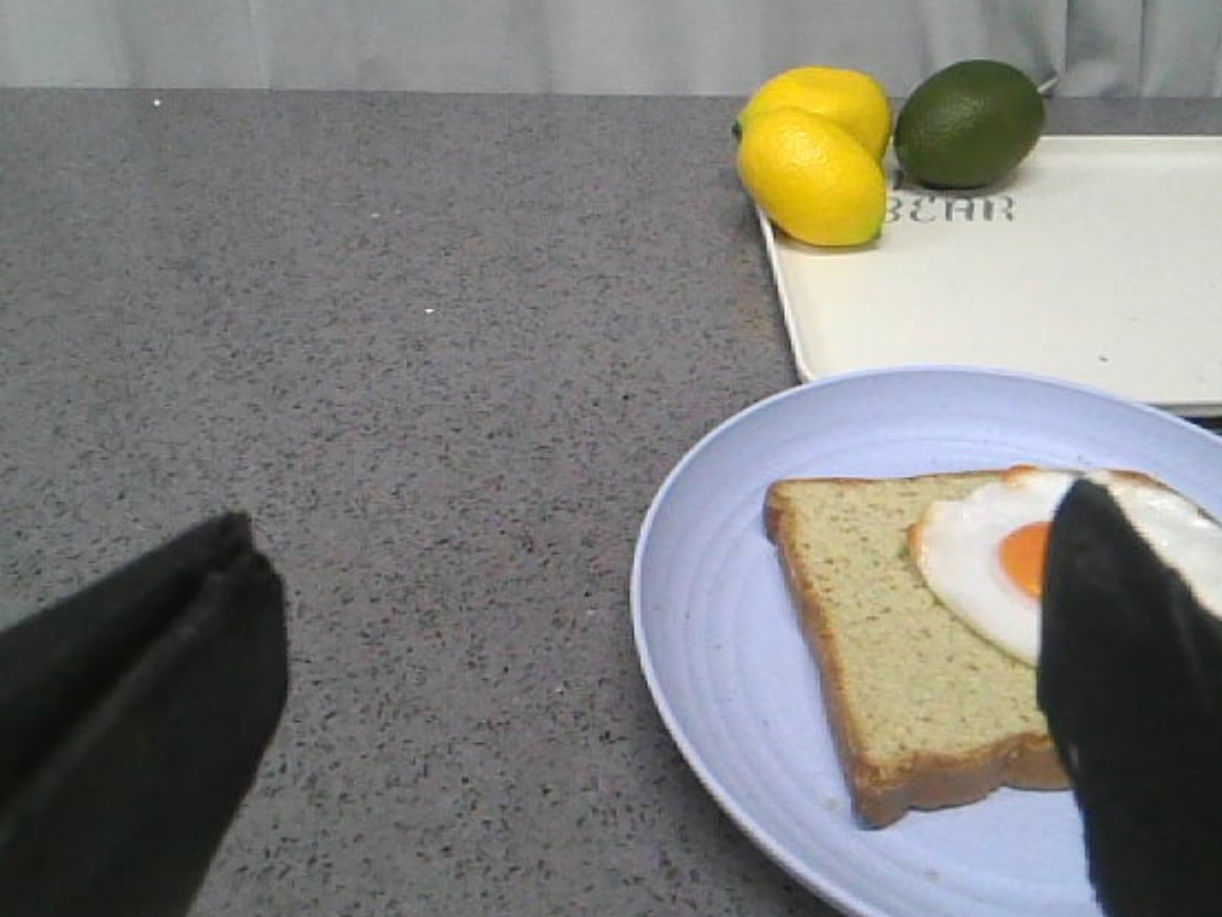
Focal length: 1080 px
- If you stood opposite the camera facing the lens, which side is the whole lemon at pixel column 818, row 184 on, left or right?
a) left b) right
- a) left
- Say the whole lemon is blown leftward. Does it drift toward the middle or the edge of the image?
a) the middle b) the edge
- a) the middle
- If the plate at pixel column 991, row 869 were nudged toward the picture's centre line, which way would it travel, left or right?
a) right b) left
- b) left
